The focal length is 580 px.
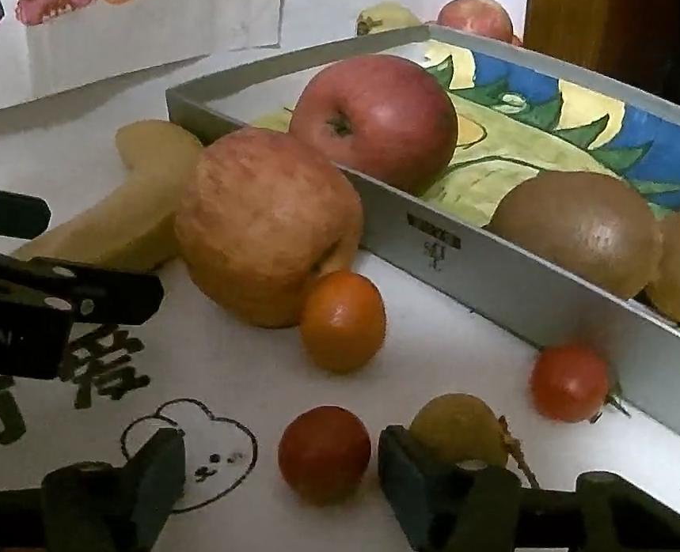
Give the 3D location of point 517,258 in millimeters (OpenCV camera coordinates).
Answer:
(58, -6, 188)

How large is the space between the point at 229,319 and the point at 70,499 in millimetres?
140

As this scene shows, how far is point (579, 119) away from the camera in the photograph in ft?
1.25

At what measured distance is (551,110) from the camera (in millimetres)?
394

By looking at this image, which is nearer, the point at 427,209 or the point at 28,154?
the point at 427,209

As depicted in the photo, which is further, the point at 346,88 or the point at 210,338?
the point at 346,88

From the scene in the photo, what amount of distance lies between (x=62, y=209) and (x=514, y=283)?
0.710ft

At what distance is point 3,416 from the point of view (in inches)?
6.68

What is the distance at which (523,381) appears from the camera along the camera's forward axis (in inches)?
7.68

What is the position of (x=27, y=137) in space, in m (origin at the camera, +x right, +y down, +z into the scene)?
(-0.191, -0.089, 0.324)

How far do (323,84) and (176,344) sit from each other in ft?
0.41

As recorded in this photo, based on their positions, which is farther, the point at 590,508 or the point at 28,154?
the point at 28,154

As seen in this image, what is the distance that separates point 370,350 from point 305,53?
0.26 meters

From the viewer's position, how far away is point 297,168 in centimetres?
18.1

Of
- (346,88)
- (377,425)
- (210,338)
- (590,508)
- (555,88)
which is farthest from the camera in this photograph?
(555,88)

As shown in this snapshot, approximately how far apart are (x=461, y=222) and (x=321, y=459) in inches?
3.75

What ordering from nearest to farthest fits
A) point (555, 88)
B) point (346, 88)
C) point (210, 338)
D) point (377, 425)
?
point (377, 425) → point (210, 338) → point (346, 88) → point (555, 88)

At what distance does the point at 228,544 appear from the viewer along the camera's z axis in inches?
5.63

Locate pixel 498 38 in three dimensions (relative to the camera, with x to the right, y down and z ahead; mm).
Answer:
(134, -195, 450)

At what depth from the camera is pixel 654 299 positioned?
0.657 feet

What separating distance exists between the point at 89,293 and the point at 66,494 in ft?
0.31

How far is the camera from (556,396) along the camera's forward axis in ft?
0.57

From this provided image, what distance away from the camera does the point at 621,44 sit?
0.48 meters
